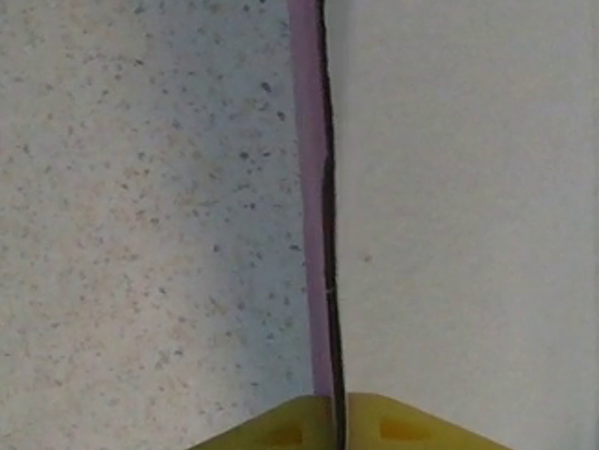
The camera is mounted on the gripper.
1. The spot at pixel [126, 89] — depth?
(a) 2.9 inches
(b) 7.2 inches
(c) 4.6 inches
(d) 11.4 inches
d
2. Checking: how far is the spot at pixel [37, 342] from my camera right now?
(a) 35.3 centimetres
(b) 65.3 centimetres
a
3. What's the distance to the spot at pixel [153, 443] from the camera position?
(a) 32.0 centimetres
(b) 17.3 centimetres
a
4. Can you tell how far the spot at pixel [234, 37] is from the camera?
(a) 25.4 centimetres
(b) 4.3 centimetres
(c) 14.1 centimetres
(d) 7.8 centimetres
a
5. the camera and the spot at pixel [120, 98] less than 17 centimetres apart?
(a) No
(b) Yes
a
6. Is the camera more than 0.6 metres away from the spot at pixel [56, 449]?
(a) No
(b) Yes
a
